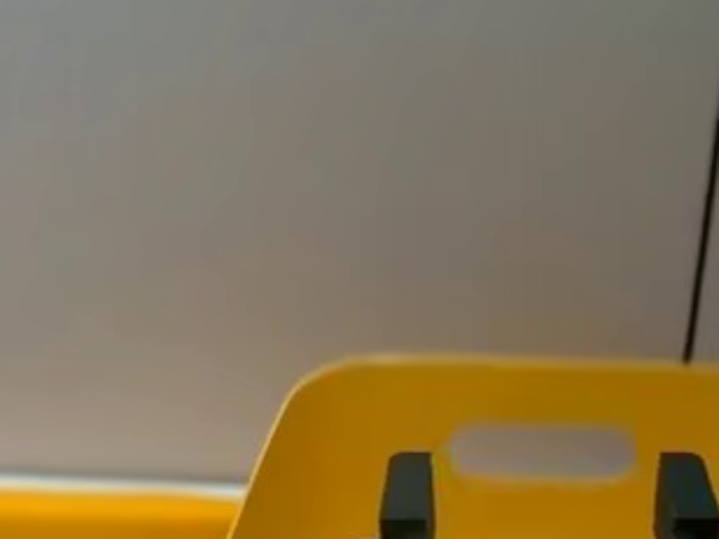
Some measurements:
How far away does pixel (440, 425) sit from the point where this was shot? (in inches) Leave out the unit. 14.7
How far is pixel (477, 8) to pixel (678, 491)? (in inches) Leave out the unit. 9.7
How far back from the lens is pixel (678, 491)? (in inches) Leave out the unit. 6.1
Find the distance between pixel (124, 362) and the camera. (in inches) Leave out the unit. 18.4
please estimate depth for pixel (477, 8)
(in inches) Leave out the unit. 14.1
